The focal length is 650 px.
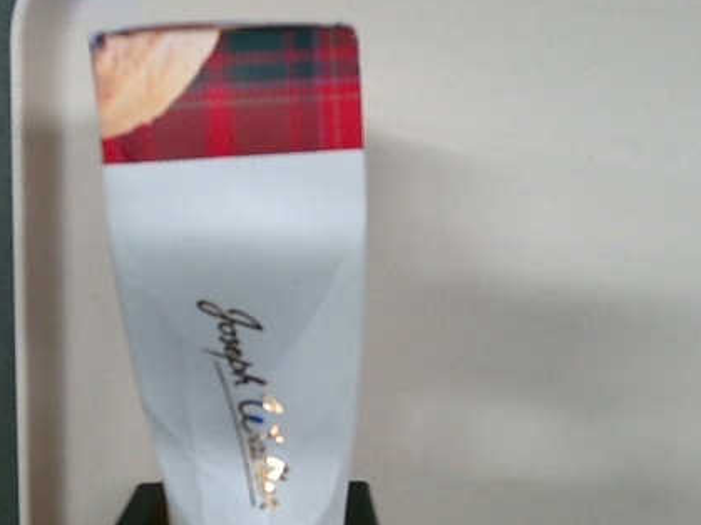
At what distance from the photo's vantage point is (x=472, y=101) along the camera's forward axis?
0.183 meters

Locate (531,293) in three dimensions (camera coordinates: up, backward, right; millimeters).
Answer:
(-9, -191, 51)

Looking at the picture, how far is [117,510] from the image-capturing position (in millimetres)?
181

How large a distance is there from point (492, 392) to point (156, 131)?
134 millimetres

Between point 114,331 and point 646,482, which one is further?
point 646,482

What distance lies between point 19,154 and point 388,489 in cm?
13.8

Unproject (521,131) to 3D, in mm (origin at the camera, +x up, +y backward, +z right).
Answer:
(36, -185, 47)

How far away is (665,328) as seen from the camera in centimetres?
19.7

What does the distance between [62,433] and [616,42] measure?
0.189 metres

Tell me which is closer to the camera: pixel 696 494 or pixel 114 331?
pixel 114 331

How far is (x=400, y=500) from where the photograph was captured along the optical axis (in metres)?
0.192

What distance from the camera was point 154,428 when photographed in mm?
98

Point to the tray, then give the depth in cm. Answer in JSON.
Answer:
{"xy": [591, 223], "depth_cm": 19.1}

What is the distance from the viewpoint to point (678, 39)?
189mm

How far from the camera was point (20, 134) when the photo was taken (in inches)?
6.24

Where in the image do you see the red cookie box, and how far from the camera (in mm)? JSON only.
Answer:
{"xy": [241, 308], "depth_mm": 95}

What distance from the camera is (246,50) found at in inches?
3.67

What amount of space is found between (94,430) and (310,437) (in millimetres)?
105
